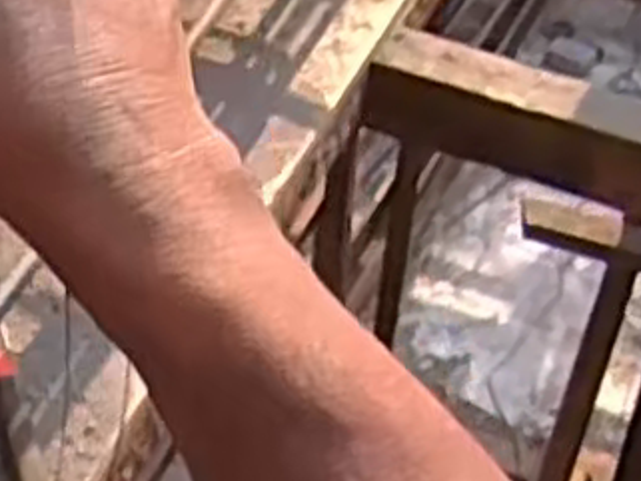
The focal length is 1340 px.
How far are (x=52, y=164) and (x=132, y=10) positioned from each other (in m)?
0.048

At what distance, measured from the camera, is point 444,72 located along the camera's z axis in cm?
91.1

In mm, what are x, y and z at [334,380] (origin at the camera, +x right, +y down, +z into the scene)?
(3, 33, 319)

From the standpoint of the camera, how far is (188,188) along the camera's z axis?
31.9 cm

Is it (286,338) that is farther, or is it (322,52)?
(322,52)

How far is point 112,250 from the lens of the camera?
310 mm

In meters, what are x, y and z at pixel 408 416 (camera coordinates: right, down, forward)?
(0.021, 0.042, 0.326)

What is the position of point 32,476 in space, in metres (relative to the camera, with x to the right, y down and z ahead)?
(-0.131, 0.108, 0.609)

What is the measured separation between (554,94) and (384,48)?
4.70 inches

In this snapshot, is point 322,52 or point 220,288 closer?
point 220,288

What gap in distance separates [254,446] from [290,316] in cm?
3.2

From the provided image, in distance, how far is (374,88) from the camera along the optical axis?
94.1 centimetres

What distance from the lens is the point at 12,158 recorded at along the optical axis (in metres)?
0.310

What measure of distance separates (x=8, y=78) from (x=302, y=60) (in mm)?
600

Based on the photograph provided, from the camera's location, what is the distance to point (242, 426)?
0.319m

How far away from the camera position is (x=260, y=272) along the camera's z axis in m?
0.322

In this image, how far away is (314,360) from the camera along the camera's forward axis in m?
0.319

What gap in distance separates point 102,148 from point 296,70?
23.06 inches

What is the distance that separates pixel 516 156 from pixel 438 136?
0.056m

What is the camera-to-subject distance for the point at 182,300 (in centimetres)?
31.2
